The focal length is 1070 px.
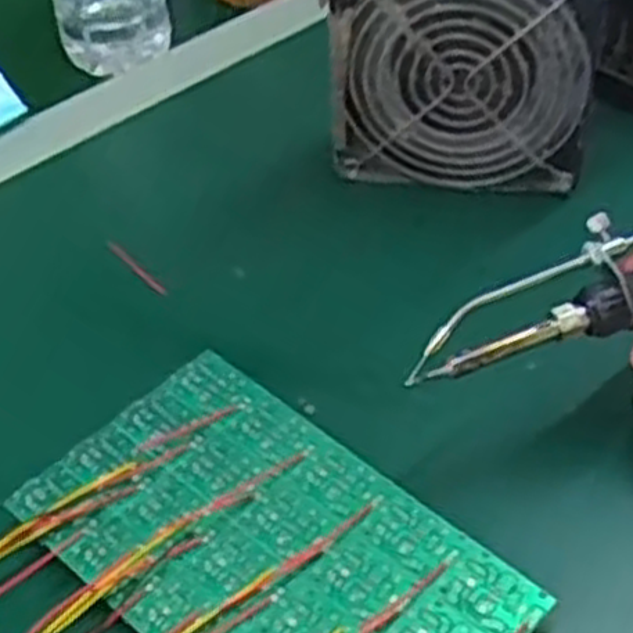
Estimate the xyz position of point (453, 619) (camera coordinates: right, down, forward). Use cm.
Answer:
(4.6, 10.1, 34.9)

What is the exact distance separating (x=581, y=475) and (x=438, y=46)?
20.0 centimetres

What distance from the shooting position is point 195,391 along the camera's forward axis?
0.425m

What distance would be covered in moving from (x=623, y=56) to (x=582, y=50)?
0.102 m

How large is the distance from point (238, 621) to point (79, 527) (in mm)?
71

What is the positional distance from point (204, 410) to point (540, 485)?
0.134 m

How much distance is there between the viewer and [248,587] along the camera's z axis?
0.360m

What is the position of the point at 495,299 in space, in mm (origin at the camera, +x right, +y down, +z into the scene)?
(64, -6, 383)

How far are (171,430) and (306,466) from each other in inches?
2.23

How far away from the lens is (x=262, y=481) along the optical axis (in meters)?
0.394

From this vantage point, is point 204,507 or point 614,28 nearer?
point 204,507

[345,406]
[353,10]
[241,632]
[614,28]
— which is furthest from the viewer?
[614,28]

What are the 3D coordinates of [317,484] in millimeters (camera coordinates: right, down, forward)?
(1, 62, 391)

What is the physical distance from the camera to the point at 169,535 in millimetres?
379

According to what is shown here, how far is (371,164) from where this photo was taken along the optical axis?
52.9 cm

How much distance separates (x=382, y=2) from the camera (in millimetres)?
471

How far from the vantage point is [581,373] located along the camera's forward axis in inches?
16.88

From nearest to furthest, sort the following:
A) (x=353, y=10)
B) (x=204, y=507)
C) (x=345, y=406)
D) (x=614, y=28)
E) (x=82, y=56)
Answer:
(x=204, y=507), (x=345, y=406), (x=353, y=10), (x=614, y=28), (x=82, y=56)

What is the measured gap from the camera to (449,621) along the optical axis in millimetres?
349

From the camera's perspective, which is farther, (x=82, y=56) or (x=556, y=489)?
(x=82, y=56)

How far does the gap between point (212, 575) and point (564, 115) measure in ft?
0.890

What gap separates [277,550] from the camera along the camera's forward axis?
37.2 cm

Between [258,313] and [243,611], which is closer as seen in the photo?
[243,611]
